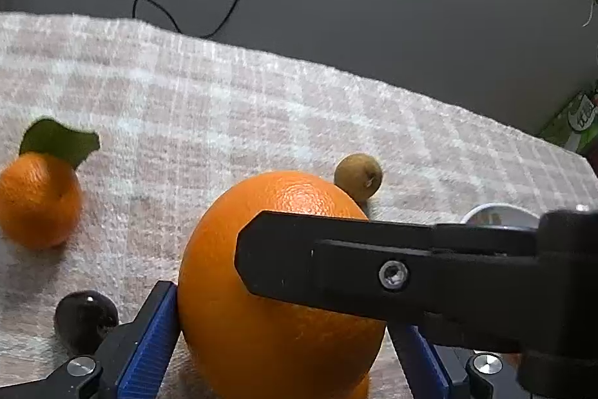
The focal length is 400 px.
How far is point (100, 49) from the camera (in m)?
0.216
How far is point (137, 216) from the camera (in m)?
0.166
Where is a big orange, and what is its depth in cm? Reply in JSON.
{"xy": [269, 356], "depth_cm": 9.1}
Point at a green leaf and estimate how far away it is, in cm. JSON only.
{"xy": [51, 138], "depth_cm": 13.3}
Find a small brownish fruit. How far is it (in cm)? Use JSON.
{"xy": [358, 173], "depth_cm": 20.5}
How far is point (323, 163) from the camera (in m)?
0.229
